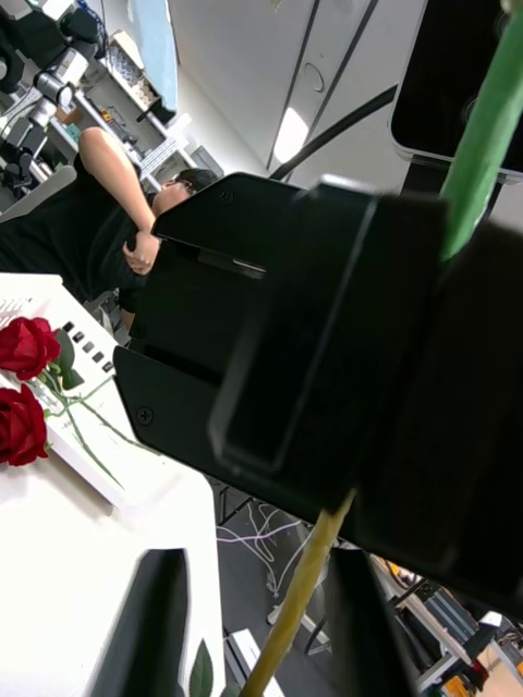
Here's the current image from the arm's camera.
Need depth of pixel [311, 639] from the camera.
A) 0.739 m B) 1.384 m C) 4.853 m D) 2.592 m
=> D) 2.592 m
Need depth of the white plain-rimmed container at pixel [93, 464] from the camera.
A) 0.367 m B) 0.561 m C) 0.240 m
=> B) 0.561 m
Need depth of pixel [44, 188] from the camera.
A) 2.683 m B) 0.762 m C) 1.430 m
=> C) 1.430 m
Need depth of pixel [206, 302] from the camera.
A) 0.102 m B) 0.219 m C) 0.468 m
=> A) 0.102 m
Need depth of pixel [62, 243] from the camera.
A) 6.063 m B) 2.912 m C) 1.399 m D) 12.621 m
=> C) 1.399 m
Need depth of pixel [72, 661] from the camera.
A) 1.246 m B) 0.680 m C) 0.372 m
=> C) 0.372 m
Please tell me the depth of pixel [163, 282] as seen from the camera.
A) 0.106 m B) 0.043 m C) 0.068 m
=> A) 0.106 m
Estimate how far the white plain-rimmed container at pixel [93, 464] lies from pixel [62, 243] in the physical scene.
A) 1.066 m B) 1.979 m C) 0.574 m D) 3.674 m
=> A) 1.066 m
